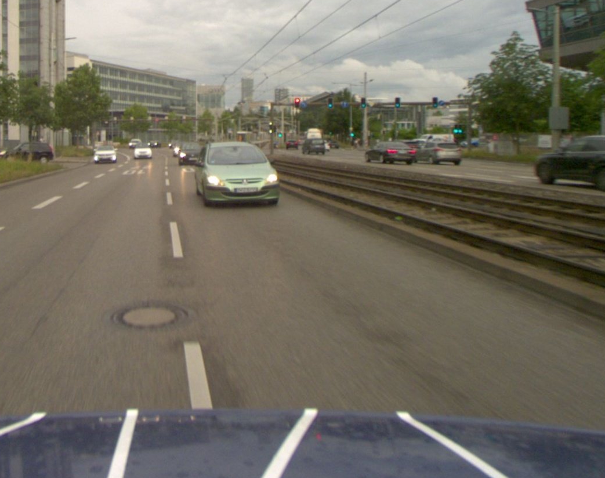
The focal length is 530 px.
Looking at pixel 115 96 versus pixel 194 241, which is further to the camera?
pixel 115 96

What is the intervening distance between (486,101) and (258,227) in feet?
143

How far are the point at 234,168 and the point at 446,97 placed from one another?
159 feet

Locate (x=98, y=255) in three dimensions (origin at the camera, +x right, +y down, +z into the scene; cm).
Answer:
(-300, 32, 747)

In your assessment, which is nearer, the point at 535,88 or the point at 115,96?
the point at 535,88

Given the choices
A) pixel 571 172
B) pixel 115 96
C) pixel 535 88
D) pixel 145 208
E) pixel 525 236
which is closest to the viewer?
pixel 525 236

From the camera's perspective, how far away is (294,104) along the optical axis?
54830 mm

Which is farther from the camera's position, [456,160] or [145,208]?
[456,160]

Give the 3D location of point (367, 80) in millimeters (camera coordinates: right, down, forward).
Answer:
(8085, -21744, 76218)

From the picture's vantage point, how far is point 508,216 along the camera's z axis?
528 inches

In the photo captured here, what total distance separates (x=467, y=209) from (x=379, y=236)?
596 centimetres

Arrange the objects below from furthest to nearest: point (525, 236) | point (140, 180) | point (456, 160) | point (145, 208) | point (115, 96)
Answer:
point (115, 96), point (456, 160), point (140, 180), point (145, 208), point (525, 236)

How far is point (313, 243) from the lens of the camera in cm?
890

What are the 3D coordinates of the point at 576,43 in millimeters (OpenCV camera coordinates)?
(24958, -19278, 59380)

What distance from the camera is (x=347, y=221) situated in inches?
419

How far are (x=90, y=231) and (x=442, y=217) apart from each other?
7.39 meters

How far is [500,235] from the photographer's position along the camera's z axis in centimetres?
1079

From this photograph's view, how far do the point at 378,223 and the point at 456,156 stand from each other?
28441mm

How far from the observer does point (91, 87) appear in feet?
183

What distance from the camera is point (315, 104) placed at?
55277 mm

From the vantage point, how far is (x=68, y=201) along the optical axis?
14369mm

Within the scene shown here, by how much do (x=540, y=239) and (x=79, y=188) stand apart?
14575 millimetres

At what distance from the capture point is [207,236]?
9.31 m
